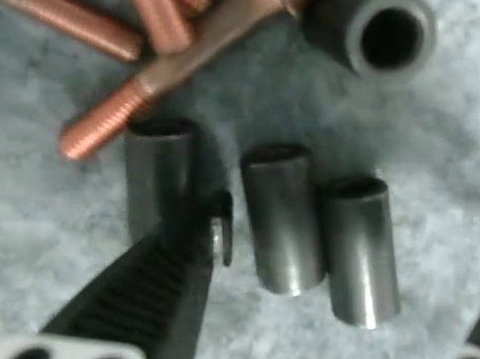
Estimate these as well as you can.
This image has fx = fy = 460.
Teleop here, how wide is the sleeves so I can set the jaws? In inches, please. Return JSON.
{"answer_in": 0.7}

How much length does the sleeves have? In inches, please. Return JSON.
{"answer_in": 1.5}

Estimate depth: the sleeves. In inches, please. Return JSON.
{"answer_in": 4.4}

